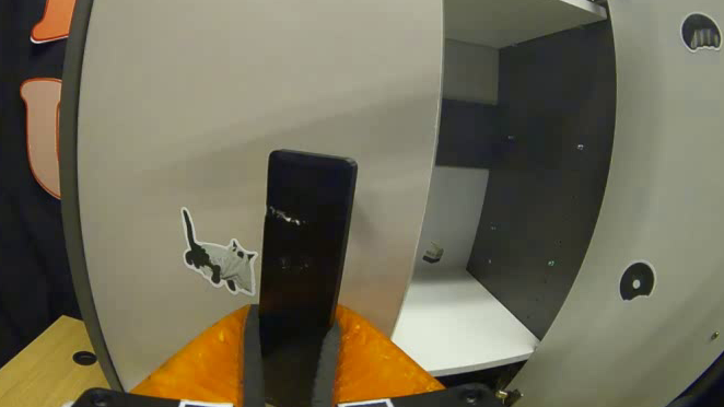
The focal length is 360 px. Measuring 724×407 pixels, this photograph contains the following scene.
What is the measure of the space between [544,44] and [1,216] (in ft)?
3.677

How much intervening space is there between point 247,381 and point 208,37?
0.477 ft

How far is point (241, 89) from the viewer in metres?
0.127

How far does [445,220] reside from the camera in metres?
0.565

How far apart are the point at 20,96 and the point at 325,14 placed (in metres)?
0.760

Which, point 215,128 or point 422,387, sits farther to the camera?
point 215,128

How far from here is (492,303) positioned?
1.601 feet

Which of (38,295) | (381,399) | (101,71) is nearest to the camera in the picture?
(381,399)

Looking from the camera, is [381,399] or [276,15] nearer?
[381,399]

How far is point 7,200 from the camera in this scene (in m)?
0.496

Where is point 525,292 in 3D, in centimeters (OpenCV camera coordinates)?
(23.3, 14.7, 44.0)

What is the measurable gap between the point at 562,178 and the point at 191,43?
1.393 feet

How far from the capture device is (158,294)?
5.88 inches

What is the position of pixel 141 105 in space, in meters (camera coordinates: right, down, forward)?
(-0.095, -0.046, 0.124)

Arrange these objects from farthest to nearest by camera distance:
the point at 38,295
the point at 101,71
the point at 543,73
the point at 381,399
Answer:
the point at 38,295
the point at 543,73
the point at 101,71
the point at 381,399

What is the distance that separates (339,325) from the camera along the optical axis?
12.4 centimetres

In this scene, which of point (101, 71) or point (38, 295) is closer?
point (101, 71)

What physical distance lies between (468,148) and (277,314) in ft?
1.548

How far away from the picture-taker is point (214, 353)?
0.314 feet

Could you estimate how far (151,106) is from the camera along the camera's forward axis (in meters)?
0.125

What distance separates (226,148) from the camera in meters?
0.133

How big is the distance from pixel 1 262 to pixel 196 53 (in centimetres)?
88.7

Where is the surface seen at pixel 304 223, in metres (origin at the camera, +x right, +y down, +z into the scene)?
(-0.019, 0.008, 0.115)
